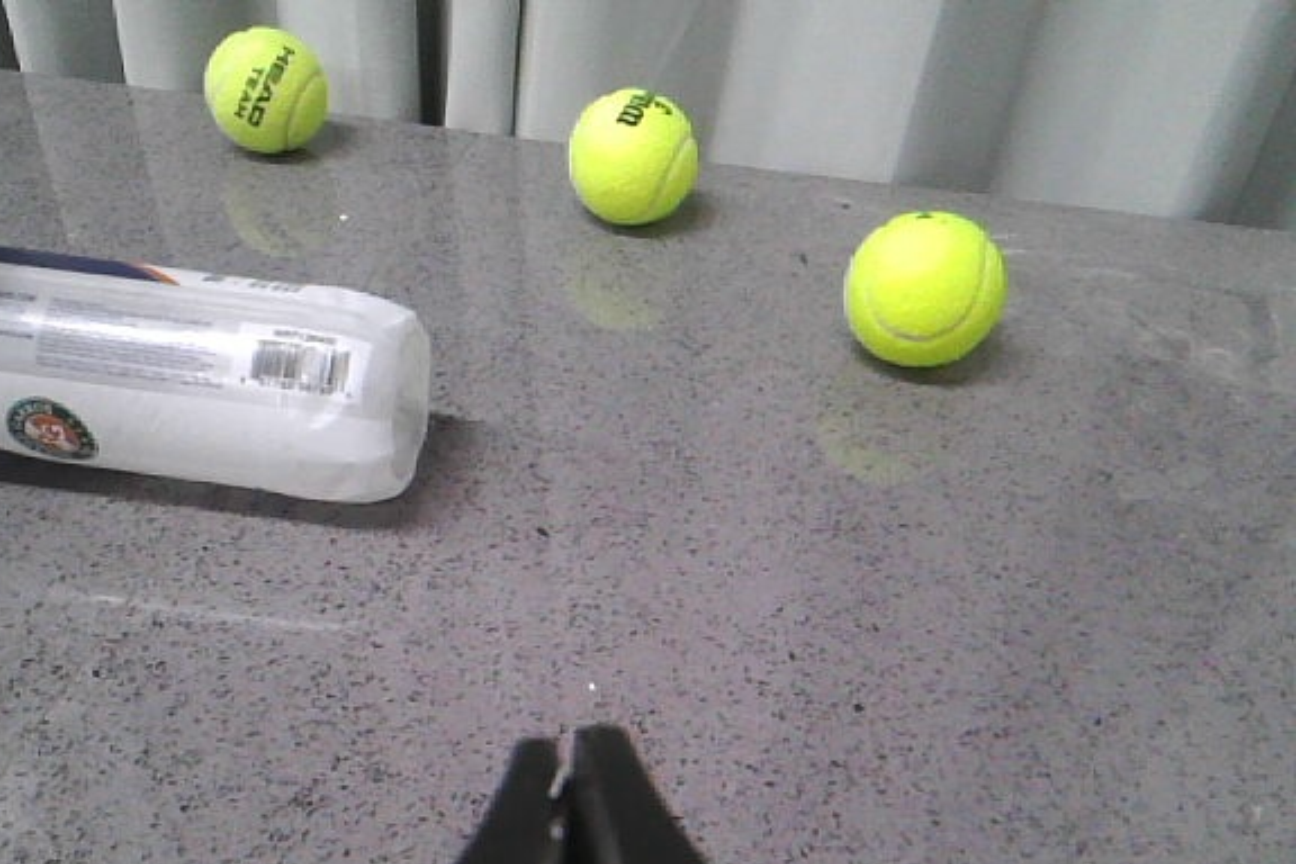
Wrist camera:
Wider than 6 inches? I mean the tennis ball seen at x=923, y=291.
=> no
